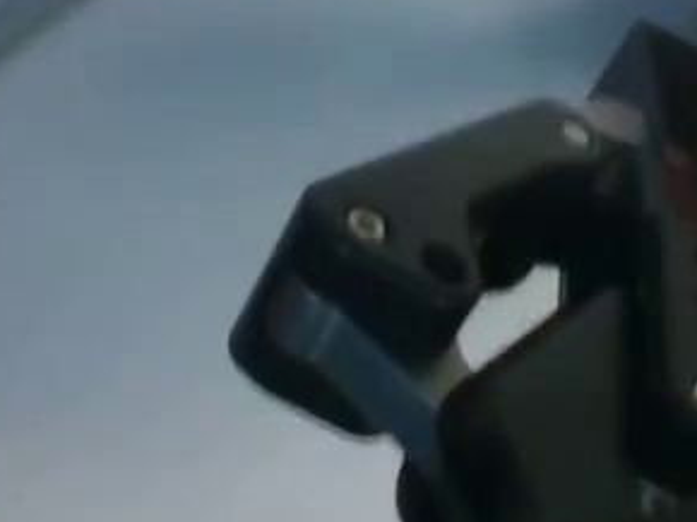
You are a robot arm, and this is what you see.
Between point (121,352) and point (222,37), the lens is nearest to point (222,37).
The real-world distance between point (116,150) and point (681,333) is approximately 17.1cm.
The depth of point (68,18) is 27.8cm.
Point (68,18) lies at a distance from point (121,352) of about 9.5cm.
